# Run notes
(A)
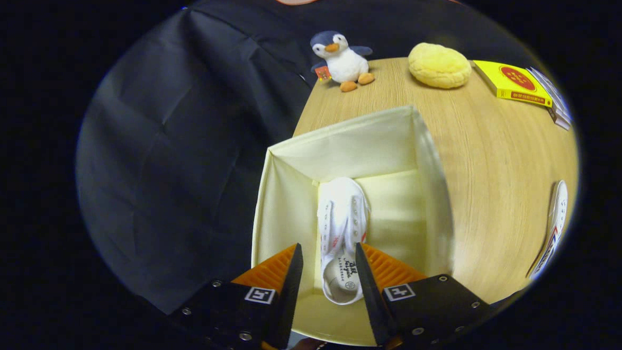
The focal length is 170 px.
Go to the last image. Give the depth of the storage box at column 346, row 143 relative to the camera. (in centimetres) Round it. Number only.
24
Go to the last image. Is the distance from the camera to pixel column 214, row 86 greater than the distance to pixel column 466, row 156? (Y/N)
Y.
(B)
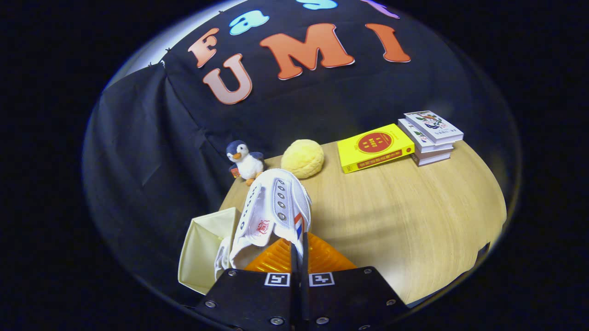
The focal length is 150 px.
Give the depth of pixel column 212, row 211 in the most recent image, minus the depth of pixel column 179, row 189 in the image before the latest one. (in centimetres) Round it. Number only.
44
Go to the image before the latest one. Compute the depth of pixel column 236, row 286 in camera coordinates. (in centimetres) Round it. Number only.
7
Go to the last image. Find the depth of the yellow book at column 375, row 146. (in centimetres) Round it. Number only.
47
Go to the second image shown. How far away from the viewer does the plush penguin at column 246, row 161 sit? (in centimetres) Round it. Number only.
65
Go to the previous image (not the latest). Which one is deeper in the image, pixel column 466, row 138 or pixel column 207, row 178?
pixel column 207, row 178
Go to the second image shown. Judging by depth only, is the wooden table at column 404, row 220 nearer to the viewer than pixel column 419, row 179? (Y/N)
Y.
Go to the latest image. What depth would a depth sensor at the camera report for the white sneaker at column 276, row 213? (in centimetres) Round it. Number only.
14
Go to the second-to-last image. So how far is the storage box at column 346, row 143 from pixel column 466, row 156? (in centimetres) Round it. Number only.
23
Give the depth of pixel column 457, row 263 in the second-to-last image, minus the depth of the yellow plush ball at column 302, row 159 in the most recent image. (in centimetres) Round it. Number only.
-35
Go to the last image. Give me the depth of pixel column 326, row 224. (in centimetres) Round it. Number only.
38
